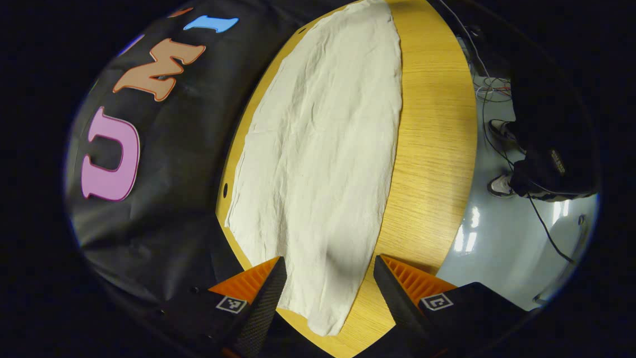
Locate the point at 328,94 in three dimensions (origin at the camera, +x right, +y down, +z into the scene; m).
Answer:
(0.011, -0.123, 0.207)

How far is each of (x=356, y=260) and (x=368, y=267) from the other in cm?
1.3

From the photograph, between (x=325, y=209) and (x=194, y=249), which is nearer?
(x=325, y=209)

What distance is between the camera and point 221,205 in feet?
1.807

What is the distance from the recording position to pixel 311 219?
0.620ft

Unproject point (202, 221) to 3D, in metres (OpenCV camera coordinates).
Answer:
(-0.437, 0.176, 0.554)

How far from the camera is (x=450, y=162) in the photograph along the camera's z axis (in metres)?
0.101

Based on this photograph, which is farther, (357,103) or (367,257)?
(357,103)

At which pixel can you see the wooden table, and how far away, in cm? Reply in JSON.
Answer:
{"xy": [431, 147], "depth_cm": 11.3}

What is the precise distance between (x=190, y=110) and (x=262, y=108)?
11.24 inches

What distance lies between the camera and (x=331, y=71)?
213 mm

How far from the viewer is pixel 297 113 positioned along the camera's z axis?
9.81 inches

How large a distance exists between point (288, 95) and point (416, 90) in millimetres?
226

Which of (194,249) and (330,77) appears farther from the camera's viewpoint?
(194,249)

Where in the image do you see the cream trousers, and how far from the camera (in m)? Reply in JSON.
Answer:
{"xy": [325, 147], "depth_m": 0.193}

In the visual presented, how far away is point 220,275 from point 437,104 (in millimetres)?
792

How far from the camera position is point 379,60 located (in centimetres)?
15.3

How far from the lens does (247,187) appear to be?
14.00 inches

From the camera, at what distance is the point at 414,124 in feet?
0.410
